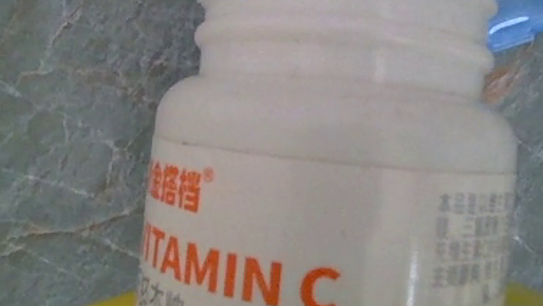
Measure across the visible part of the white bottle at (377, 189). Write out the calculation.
True span ~ 4.2 cm
Endpoints: (151, 167), (511, 203)
Apparent span = sqrt((511 - 151)**2 + (203 - 167)**2) = 362 px
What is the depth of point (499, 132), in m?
0.063
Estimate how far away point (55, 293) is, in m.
0.128
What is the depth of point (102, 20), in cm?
11.4
